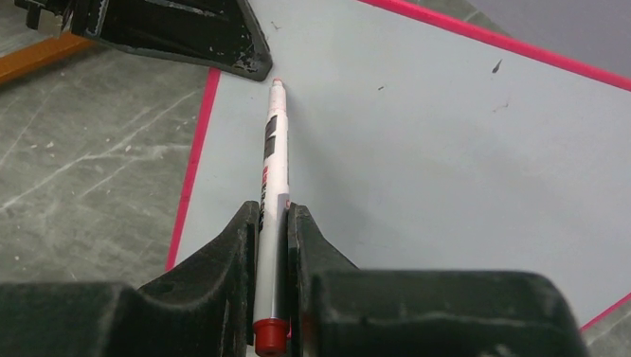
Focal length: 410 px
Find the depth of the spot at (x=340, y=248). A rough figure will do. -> Roughly 31 centimetres.
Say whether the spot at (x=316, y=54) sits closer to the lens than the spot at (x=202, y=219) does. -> yes
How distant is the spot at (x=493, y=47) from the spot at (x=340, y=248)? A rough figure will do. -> It's about 17 centimetres.
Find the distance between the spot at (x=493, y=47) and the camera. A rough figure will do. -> Close to 21 centimetres.
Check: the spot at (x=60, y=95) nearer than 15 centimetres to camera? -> no
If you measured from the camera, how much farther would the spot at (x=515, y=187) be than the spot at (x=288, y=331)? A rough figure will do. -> About 17 centimetres.
